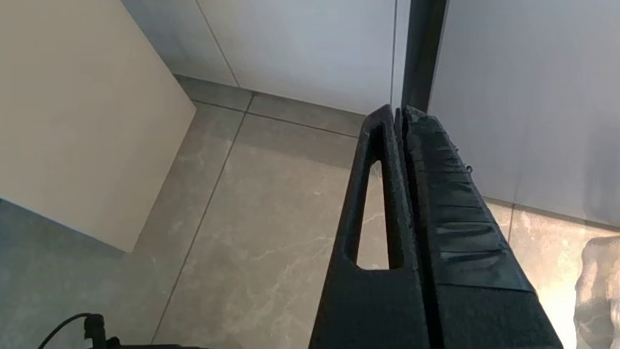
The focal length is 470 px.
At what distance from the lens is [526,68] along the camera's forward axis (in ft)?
1.455

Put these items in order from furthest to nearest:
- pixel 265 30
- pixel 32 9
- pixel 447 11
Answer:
pixel 265 30 > pixel 32 9 > pixel 447 11

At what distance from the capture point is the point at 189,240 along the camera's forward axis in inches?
35.30

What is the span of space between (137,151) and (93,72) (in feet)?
0.608

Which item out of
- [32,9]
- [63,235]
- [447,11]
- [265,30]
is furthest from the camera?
[63,235]

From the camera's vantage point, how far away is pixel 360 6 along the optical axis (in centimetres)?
57.0

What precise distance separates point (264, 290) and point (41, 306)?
1.329ft

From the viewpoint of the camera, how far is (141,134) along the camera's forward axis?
2.622 ft

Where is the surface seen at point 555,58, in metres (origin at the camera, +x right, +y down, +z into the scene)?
(0.231, -0.109, 0.413)

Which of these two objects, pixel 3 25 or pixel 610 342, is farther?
pixel 610 342

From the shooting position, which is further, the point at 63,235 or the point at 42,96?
the point at 63,235

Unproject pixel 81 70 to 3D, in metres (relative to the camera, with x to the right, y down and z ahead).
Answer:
(-0.288, -0.133, 0.625)

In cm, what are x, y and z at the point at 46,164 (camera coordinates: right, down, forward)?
(-33.1, -1.4, 63.6)

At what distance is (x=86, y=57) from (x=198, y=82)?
0.356 meters

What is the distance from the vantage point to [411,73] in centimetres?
65.7

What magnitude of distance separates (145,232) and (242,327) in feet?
0.830

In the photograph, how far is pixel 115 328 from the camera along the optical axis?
0.880 m

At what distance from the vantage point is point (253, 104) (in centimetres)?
94.8

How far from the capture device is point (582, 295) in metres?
0.749

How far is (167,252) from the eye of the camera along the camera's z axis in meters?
0.899

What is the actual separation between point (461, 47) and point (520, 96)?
9.9cm

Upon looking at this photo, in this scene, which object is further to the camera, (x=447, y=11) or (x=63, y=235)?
(x=63, y=235)

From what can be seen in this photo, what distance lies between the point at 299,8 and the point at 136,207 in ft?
1.521
